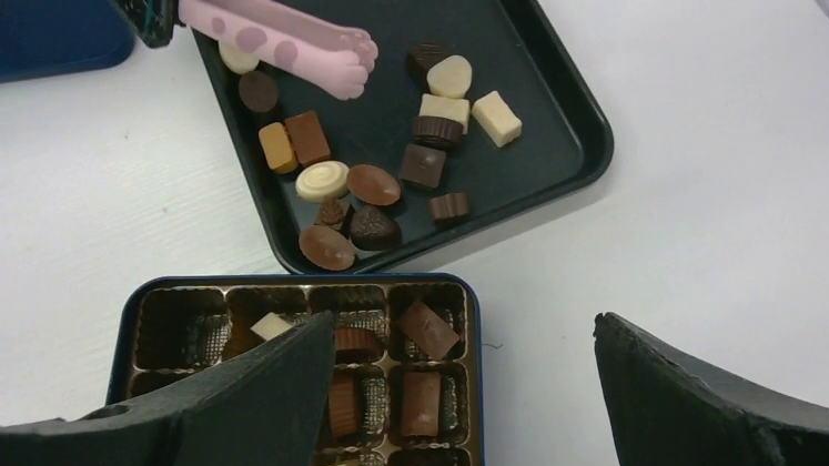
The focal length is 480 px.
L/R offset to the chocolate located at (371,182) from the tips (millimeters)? 62 mm to the left
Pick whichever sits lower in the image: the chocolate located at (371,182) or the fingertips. the fingertips
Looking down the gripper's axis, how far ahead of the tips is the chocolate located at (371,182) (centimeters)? 15.9 cm
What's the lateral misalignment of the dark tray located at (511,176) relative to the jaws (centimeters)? 3.2 cm to the right
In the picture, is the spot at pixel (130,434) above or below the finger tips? below
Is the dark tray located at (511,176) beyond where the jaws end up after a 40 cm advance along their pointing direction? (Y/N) N
